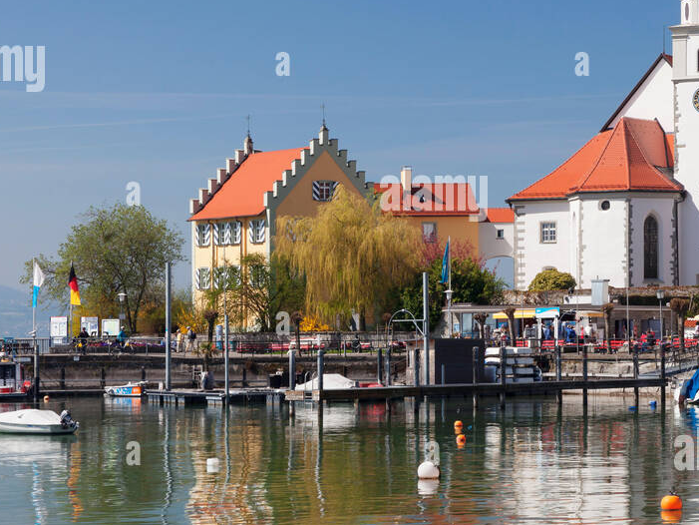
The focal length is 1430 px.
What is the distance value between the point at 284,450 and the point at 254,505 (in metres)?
15.0

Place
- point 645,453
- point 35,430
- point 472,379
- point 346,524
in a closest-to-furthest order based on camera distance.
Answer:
point 346,524, point 645,453, point 35,430, point 472,379

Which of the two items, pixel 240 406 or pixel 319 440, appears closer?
pixel 319 440

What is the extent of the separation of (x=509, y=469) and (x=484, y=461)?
9.14ft

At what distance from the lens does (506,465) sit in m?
48.0

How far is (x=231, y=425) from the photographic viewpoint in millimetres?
66113

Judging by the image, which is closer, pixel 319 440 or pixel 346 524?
pixel 346 524

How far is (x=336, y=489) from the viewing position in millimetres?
42324

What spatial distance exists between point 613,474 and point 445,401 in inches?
1313

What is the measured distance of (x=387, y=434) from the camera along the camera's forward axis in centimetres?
6040

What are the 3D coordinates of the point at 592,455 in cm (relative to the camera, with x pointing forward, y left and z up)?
(5133, -880, -699)

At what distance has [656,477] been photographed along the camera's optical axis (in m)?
43.8

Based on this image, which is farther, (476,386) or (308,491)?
(476,386)

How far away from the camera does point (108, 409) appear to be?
3094 inches

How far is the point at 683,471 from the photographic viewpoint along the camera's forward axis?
1777 inches

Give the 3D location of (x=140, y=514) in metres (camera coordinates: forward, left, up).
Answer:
(38.15, 5.51, -6.64)

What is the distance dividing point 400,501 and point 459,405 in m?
37.6

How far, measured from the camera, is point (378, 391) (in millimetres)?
63688

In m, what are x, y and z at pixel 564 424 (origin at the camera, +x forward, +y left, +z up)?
(65.08, -9.87, -7.43)

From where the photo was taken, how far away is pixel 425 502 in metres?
39.0

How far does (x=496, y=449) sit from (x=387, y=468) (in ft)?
24.5

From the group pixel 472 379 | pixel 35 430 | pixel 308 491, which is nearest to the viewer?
pixel 308 491

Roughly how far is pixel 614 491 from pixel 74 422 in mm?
30452
